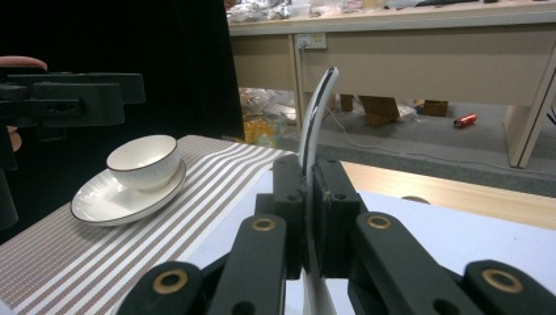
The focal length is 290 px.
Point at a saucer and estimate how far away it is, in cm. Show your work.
Position in the image: (109, 205)
Endpoints: (72, 201), (177, 190)
Size in pixels = √((177 - 72)² + (201 - 190)²) = 106 px
True size ≈ 17.2 cm
Distance = focal length · true size / size in pixels = 290 · 17.2 / 106 = 47.1 cm
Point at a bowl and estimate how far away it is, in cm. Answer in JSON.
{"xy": [146, 171], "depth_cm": 43.5}
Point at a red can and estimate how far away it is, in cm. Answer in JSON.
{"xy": [468, 120], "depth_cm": 183.9}
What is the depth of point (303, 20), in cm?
157.4
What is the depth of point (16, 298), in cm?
34.4
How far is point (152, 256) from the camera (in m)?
0.37
